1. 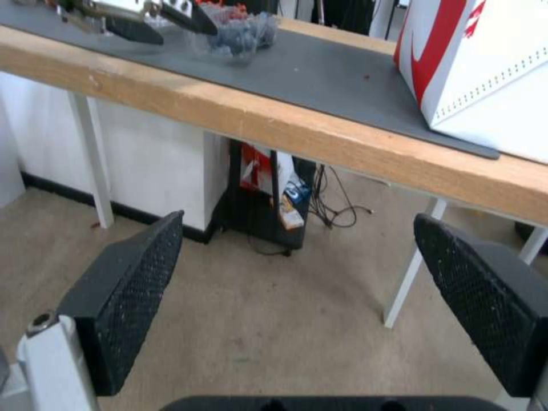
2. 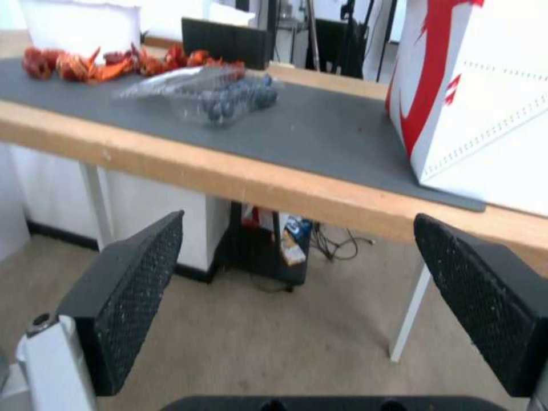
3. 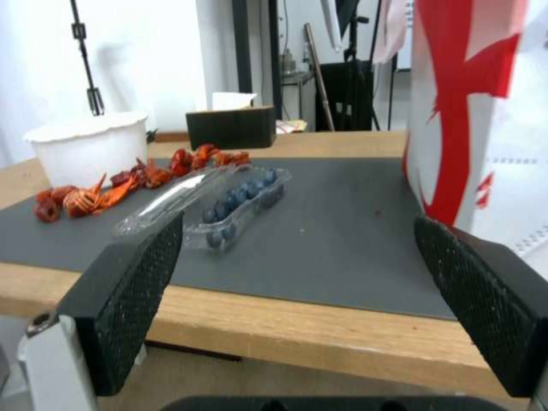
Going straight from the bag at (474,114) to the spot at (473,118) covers 0.3 centimetres.
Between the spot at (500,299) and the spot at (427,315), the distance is 18.3 centimetres.
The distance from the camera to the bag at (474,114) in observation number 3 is 21.7 centimetres.
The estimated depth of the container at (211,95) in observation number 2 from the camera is 34.8 centimetres.
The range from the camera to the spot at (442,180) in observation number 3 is 27.5 centimetres.
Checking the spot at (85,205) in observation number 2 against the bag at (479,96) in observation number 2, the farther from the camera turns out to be the spot at (85,205) in observation number 2.
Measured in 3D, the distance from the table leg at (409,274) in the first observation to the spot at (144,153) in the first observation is 109.7 centimetres.
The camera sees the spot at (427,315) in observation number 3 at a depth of 23.5 centimetres.
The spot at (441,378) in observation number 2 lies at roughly 108.4 centimetres from the camera.
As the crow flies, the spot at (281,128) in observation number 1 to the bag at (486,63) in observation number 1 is 18.6 centimetres.
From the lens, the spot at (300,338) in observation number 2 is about 113.0 centimetres away.
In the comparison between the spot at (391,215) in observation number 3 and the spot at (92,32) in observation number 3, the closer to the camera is the spot at (391,215) in observation number 3.
